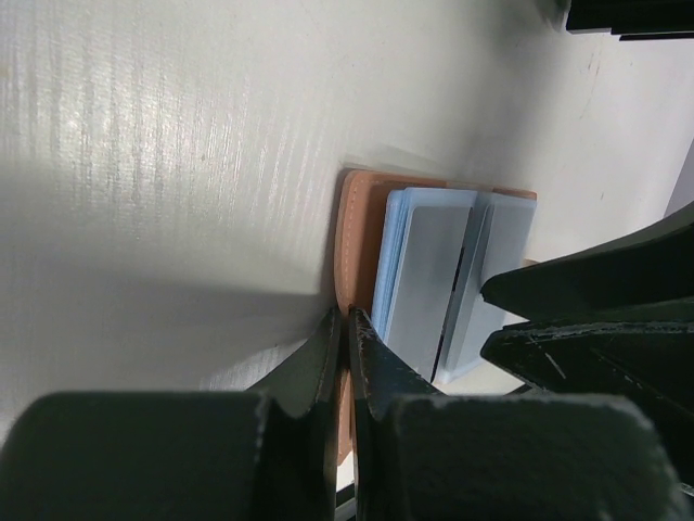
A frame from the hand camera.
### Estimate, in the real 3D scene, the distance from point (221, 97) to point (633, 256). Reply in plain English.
approx 17 cm

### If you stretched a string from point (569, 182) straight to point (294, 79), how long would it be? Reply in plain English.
They're about 23 cm apart.

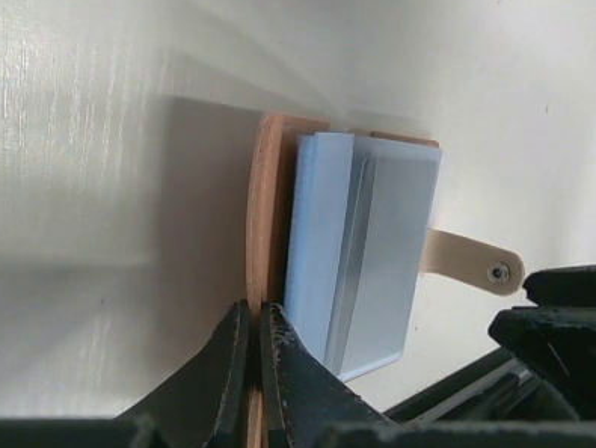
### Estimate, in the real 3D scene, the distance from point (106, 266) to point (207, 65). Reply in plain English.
approx 6 cm

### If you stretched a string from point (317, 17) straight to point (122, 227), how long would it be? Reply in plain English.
They're about 9 cm apart.

